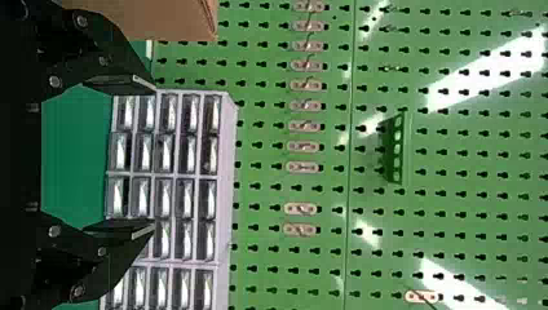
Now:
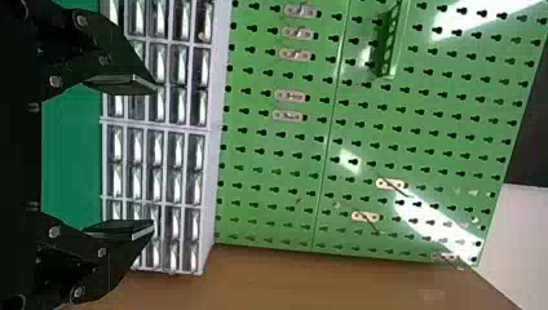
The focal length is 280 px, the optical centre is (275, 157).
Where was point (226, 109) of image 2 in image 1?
[235, 226]
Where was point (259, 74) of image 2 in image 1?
[266, 188]
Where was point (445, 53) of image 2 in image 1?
[455, 153]
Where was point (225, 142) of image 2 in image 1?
[235, 262]
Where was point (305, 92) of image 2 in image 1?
[316, 203]
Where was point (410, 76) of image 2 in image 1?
[423, 179]
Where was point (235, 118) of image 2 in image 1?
[245, 235]
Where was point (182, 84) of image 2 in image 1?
[188, 217]
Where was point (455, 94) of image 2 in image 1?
[475, 193]
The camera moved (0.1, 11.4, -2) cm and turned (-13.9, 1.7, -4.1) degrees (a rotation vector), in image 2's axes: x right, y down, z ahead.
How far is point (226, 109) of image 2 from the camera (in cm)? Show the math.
Match in image 1: (235, 226)
Lens distortion: small
Without the rotation = (235, 226) rotated by (13.9, -1.7, 4.1) degrees = (225, 154)
Parallax in y = 154 − 109 = 45 px
Pixels from centre = 154 − 157 = -3 px
Depth = (focal length × move down − pixels from centre × move ahead) / parallax = (280 × 11.4 − (-3) × (-2)) / 45 = (3192 − 6) / 45 = 3186 / 45 = 70.8 cm
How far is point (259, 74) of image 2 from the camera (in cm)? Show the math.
Match in image 1: (266, 188)
Lens distortion: small
Without the rotation = (266, 188) rotated by (13.9, -1.7, 4.1) degrees = (258, 119)
Parallax in y = 119 − 74 = 45 px
Pixels from centre = 119 − 157 = -38 px
Depth = (focal length × move down − pixels from centre × move ahead) / parallax = (280 × 11.4 − (-38) × (-2)) / 45 = (3192 − 76) / 45 = 3116 / 45 = 69.2 cm
